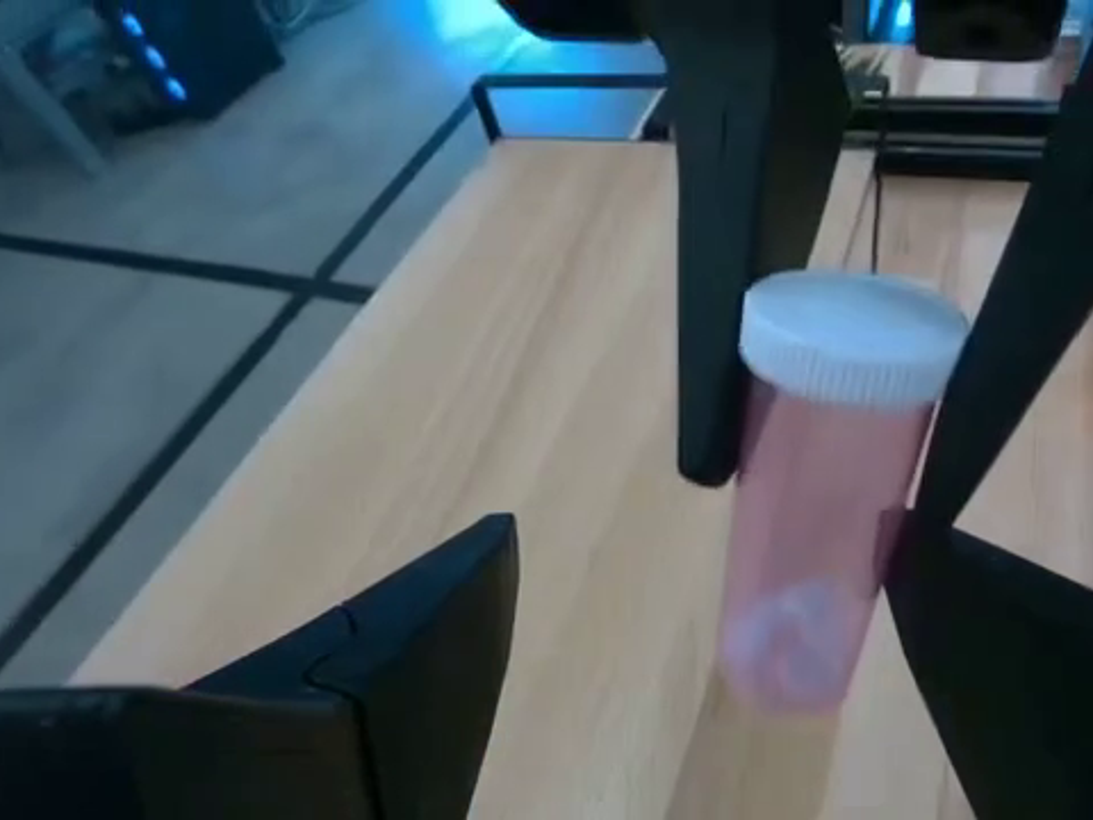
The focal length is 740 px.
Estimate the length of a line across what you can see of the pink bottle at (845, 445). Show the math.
Real size ≈ 6.2 cm
Edge pixels: (826, 709), (858, 275)
Apparent size = √((858 - 826)² + (709 - 275)²) = 435 px
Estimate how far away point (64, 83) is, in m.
2.74
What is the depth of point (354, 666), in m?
0.06
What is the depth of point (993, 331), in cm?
8.1
